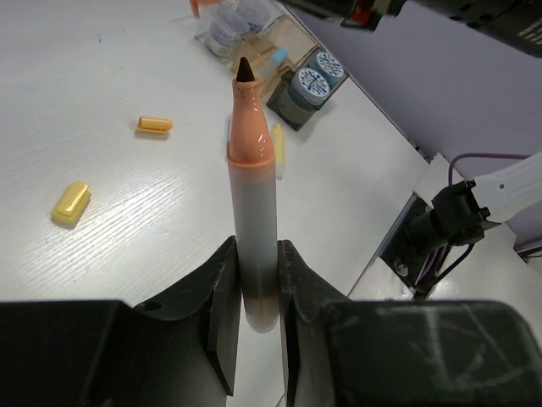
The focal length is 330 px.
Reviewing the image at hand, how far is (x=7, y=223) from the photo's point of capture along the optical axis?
311 millimetres

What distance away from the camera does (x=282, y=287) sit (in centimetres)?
9.1

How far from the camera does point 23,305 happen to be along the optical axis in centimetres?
3.6

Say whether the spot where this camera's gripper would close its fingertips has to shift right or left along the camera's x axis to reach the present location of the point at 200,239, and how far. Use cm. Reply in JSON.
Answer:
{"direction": "left", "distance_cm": 8.2}

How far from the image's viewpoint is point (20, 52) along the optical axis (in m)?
0.39

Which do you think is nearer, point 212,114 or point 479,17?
point 479,17

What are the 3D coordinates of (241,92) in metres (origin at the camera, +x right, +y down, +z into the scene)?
(-0.008, -0.029, 0.083)

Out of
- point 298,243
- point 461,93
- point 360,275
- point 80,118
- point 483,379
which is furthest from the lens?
point 461,93

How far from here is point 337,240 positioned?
1.667 ft

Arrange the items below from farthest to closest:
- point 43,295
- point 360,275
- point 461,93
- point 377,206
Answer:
point 461,93 > point 377,206 > point 360,275 > point 43,295

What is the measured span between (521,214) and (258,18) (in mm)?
710

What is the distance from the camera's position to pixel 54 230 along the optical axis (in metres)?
0.33

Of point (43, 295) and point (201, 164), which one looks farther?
point (201, 164)

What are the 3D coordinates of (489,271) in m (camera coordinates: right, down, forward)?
(0.438, 0.128, 0.666)

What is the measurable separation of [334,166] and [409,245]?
0.19 meters

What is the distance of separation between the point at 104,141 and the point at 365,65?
2.000ft

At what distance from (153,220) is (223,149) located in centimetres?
15.3

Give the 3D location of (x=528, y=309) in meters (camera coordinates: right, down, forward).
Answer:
(0.526, 0.207, 0.675)

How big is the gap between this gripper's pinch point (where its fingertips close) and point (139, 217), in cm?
27.0

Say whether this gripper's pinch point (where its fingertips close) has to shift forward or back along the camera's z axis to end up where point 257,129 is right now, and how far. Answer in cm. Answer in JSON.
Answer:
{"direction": "back", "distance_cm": 6.2}

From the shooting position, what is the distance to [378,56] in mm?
736

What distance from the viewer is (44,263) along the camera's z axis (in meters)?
0.31

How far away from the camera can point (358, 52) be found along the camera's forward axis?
0.76 meters

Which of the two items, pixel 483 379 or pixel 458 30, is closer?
pixel 483 379

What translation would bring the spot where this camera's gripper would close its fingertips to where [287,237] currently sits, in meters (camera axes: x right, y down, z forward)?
(0.026, 0.025, 0.315)

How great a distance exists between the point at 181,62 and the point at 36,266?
0.36 meters

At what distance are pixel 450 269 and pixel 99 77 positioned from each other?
1.986 feet
